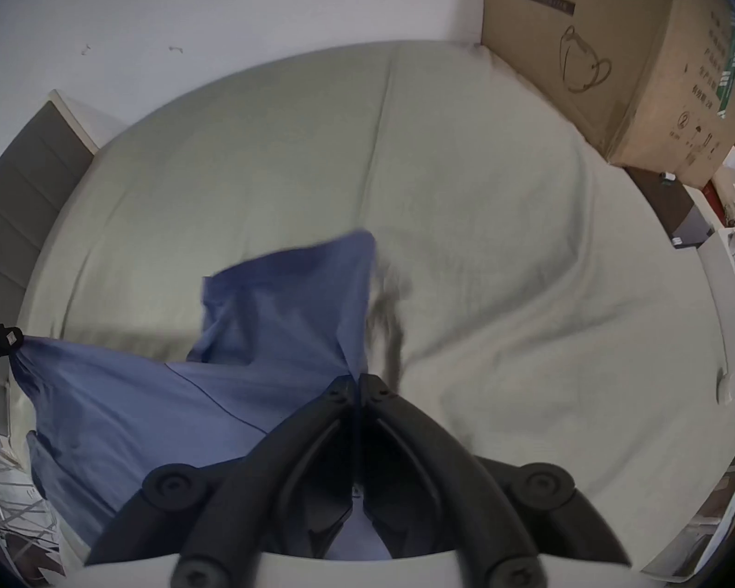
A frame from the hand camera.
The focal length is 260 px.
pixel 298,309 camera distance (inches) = 8
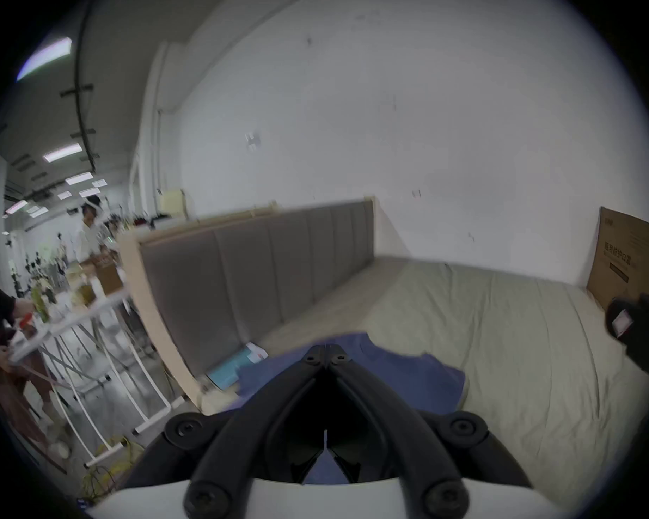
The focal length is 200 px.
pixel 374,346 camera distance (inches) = 19
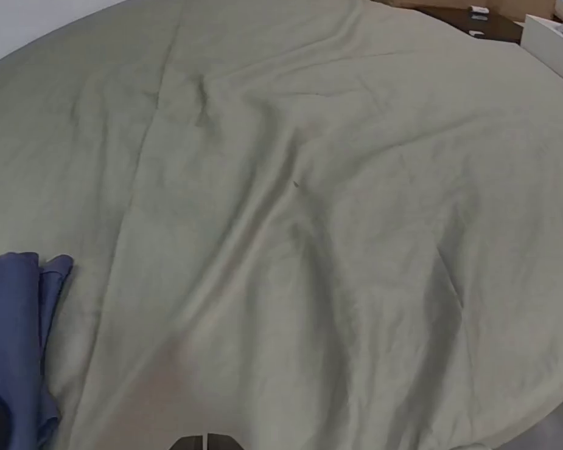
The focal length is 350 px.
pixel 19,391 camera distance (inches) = 5
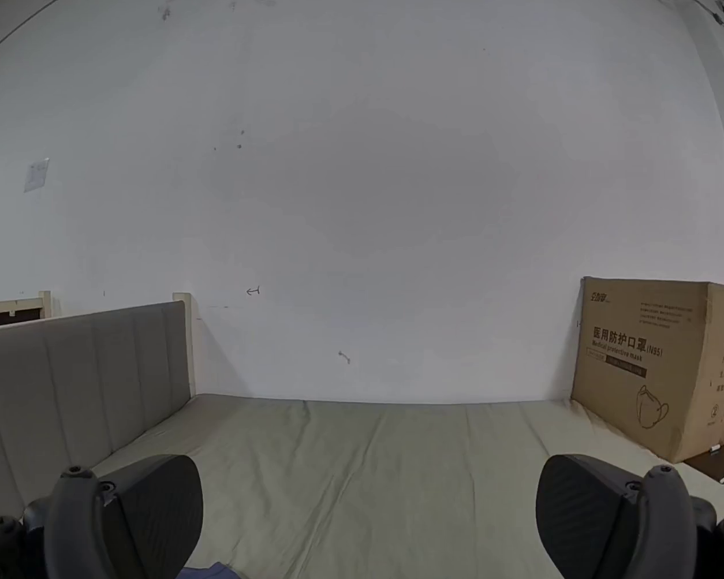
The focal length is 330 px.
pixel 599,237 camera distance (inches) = 44
